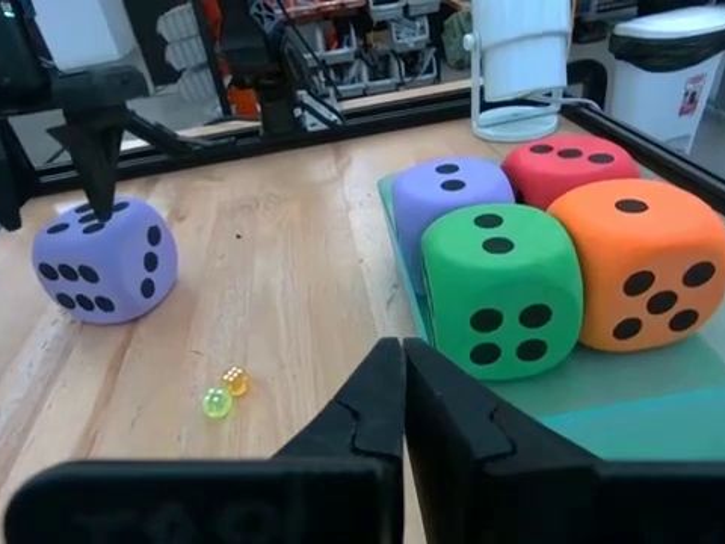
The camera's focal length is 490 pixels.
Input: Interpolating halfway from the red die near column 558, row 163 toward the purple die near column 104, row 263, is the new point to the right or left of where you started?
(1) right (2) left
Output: 2
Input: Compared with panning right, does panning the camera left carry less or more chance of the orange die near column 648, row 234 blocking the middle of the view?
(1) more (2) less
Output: 2
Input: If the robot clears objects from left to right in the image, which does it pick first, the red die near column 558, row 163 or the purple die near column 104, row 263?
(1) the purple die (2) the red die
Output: 1
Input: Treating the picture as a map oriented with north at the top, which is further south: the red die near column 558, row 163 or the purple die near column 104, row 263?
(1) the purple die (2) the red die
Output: 1
